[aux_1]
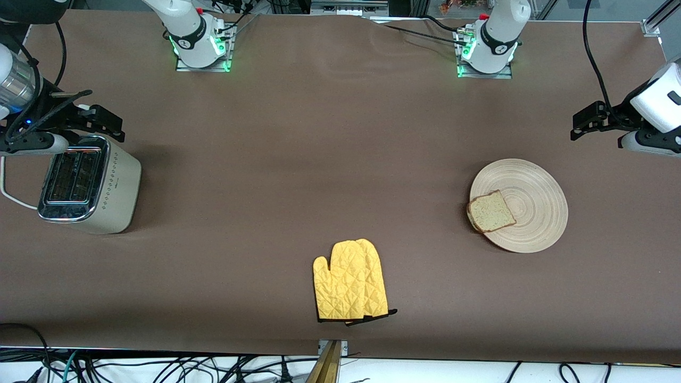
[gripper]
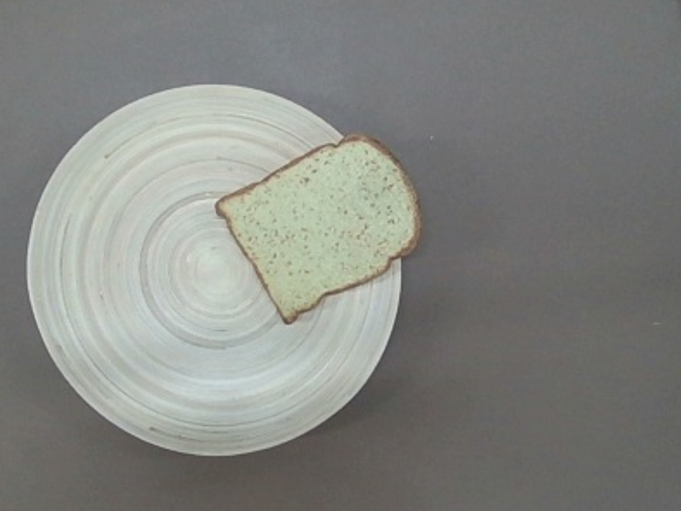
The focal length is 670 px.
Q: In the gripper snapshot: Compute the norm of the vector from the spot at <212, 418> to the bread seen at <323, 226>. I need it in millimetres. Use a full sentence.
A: From the spot at <212, 418> to the bread seen at <323, 226> it is 188mm.
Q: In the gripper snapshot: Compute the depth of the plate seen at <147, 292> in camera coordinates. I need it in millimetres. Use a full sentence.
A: Judging by eye, the plate seen at <147, 292> is 550mm from the camera.
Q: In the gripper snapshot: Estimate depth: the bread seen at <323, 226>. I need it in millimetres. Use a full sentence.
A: Along the camera's viewing axis, the bread seen at <323, 226> is 524mm out.
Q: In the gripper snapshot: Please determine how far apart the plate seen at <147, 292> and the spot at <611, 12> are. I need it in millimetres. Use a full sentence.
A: The real-world distance between the plate seen at <147, 292> and the spot at <611, 12> is approximately 445mm.
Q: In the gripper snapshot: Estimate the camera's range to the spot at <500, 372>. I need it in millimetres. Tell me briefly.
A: The camera is separated from the spot at <500, 372> by 596mm.
